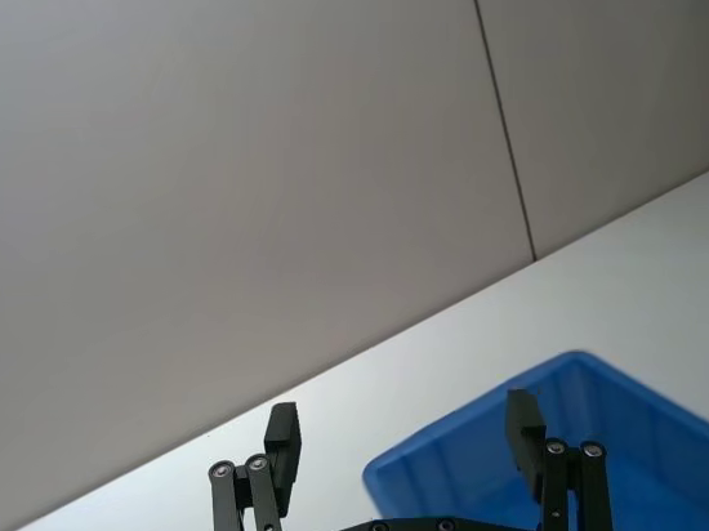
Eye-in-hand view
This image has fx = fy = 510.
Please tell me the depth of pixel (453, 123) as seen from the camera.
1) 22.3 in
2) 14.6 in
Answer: 1
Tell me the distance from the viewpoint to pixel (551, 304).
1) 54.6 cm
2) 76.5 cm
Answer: 1
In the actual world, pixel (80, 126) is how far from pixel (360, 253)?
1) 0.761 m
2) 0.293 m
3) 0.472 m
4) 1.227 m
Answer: 2
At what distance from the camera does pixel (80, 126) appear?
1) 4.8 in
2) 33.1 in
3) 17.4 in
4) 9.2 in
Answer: 3
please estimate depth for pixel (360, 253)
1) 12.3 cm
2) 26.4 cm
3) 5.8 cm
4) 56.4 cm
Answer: 4
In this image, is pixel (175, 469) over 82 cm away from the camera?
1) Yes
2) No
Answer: 2
